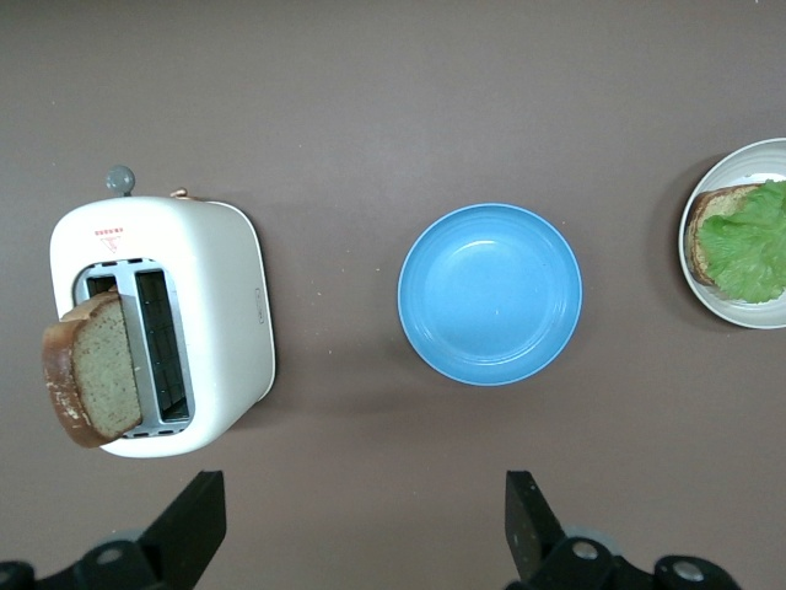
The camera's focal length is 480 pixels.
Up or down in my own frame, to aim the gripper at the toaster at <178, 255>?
Shift up.
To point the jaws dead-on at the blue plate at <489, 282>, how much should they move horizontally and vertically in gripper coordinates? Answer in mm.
Go 113 mm right and 50 mm up.
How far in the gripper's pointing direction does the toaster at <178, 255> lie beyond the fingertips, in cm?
Around 23 cm to go.
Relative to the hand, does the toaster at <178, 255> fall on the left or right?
Easy: left.
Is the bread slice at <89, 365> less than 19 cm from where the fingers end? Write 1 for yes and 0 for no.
0
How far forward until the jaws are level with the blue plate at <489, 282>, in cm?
Estimated 37 cm.
